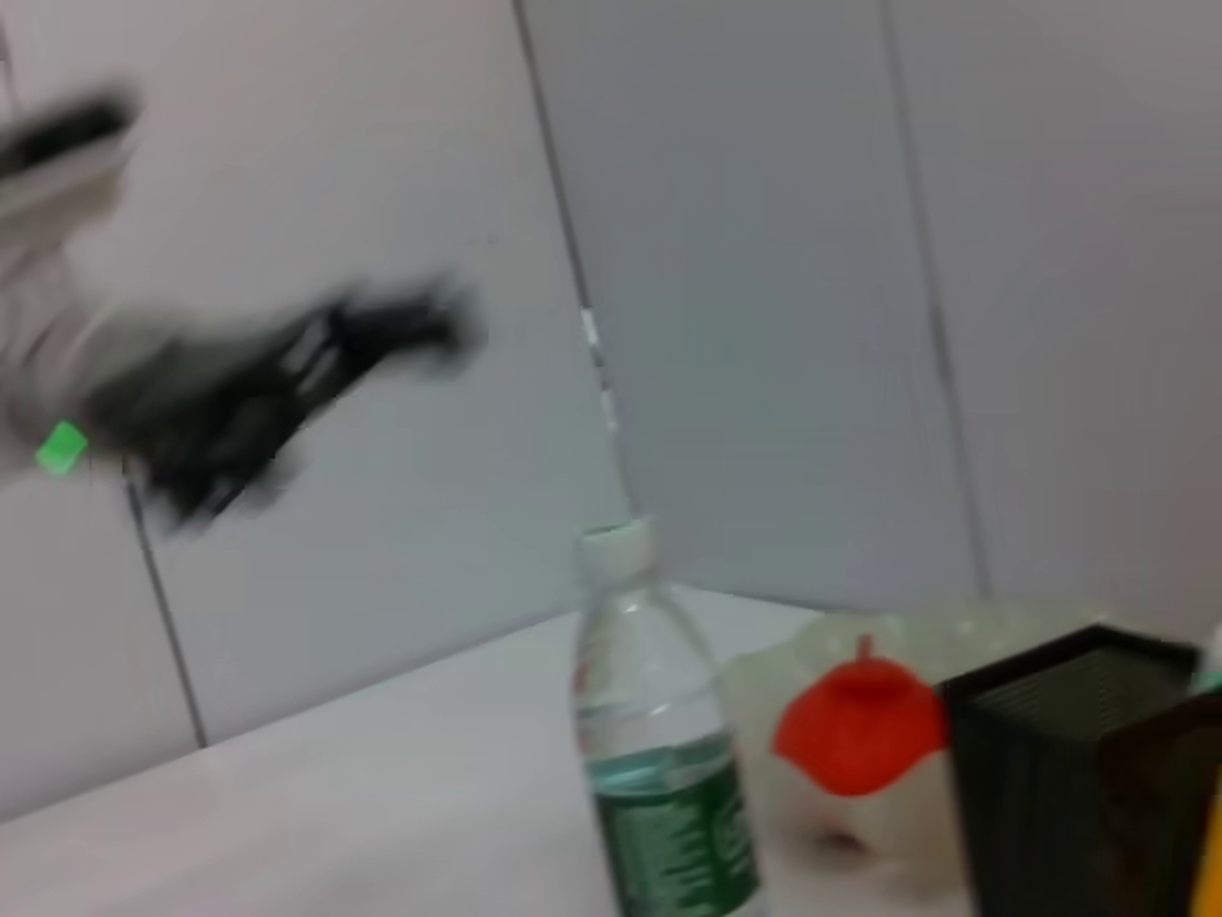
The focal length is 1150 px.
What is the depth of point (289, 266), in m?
0.908
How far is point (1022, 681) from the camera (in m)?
0.403
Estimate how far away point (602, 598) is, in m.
0.432
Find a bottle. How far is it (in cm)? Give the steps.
Pixel: (655, 740)
Edge pixels: (582, 746), (723, 712)
Apparent size = sqrt((723 - 582)^2 + (746 - 712)^2) = 145 px
True size ≈ 5.5 cm
Distance = focal length * true size / apparent size = 1150 * 5.5 / 145 = 43.6 cm
